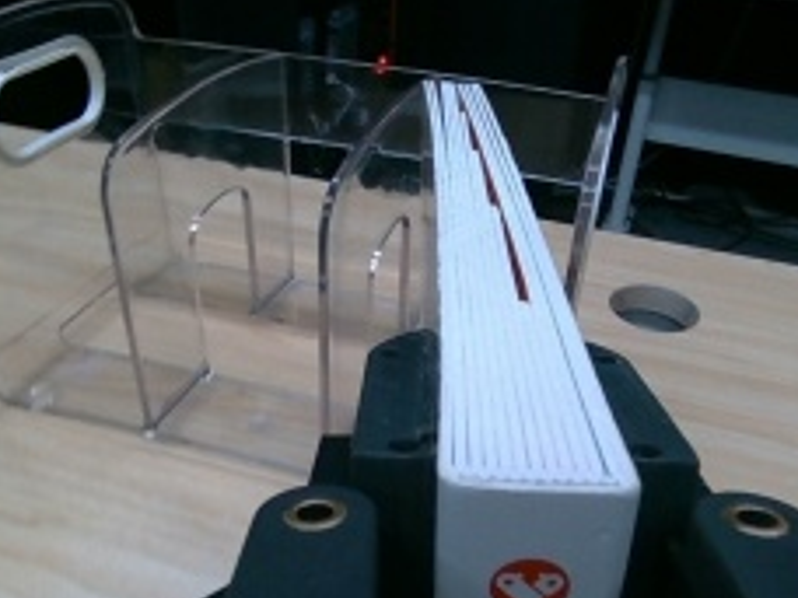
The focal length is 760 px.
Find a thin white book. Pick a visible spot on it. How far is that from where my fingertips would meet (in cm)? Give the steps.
Where the fingertips would meet: at (489, 418), depth ≈ 11.2 cm
Thin white book: at (537, 470), depth ≈ 7.0 cm
Ahead = object depth - fingertip depth = 7.0 - 11.2 = -4.2 cm
Right of the fingertips ≈ 0.1 cm
Down from the fingertips ≈ 0.2 cm
Distance = √(ahead² + right² + down²) = √((-4.2)² + 0.1² + 0.2²) = 4.2 cm
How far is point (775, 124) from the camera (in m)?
1.647
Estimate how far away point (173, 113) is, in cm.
28.2
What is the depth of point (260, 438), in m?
0.324
